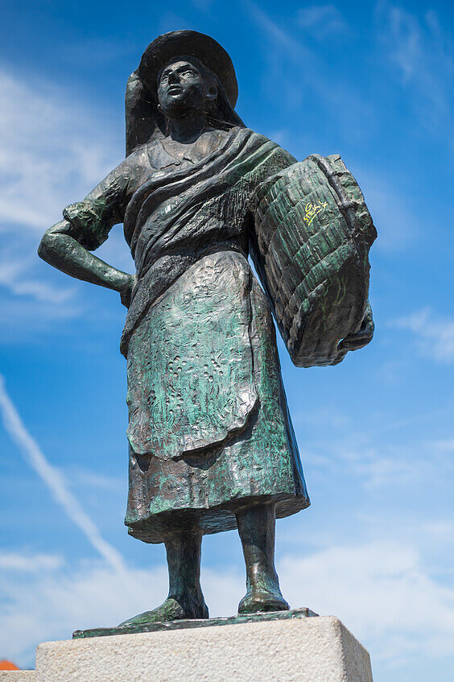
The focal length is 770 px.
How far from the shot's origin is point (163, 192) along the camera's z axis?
3985 mm

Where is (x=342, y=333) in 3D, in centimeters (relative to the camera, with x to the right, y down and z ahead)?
(56, -3, 375)

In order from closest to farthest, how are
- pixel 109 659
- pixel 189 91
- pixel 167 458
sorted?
pixel 109 659 → pixel 167 458 → pixel 189 91

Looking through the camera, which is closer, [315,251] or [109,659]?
[109,659]

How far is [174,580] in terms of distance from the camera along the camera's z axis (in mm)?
3520

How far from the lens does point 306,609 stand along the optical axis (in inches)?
112

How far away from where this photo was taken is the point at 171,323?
12.1ft

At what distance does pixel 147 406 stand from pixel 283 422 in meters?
0.65

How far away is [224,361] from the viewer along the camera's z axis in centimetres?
351

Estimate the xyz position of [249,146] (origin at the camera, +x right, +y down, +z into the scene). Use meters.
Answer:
(0.12, -1.03, 4.09)

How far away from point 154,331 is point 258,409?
69cm

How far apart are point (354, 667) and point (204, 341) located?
5.08 ft

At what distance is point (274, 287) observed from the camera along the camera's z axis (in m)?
3.91

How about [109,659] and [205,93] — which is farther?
[205,93]

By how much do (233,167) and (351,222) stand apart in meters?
0.84

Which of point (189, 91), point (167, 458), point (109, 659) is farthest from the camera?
point (189, 91)

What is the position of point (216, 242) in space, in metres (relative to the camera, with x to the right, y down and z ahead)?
(-0.05, -0.50, 3.92)

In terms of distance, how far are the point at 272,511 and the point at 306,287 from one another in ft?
3.44

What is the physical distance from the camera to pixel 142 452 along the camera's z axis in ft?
11.6

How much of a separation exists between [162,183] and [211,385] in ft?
3.86

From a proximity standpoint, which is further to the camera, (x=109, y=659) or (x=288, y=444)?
(x=288, y=444)

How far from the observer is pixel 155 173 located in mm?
4094

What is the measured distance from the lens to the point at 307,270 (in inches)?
142
